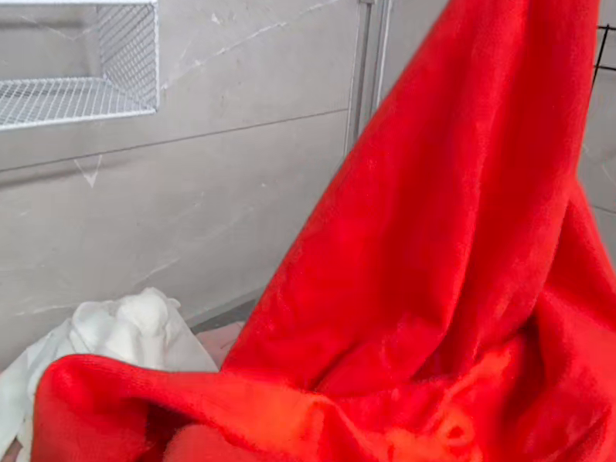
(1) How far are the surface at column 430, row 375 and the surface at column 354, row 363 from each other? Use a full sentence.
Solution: Going straight from the surface at column 430, row 375 to the surface at column 354, row 363 covers 28 mm.
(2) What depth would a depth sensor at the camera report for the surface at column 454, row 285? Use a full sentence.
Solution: The camera depth at the surface at column 454, row 285 is 172 mm.
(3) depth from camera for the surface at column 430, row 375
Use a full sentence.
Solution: From where the picture was taken, the surface at column 430, row 375 is about 188 mm away.
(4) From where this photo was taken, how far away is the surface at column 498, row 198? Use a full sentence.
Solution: Relative to the camera, the surface at column 498, row 198 sits at a depth of 170 mm.
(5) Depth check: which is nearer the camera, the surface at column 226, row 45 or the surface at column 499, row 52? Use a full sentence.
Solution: Looking at the surface at column 226, row 45 and the surface at column 499, row 52, what sits nearer the lens is the surface at column 499, row 52.
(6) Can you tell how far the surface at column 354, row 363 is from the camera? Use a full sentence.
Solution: Seen from the camera, the surface at column 354, row 363 lies at a depth of 191 mm.
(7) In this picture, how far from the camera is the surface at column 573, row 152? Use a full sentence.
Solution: From the viewpoint of this photo, the surface at column 573, row 152 is 155 mm away.
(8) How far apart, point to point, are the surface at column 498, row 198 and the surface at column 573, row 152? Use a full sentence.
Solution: distance from the surface at column 498, row 198 to the surface at column 573, row 152 is roughly 25 mm
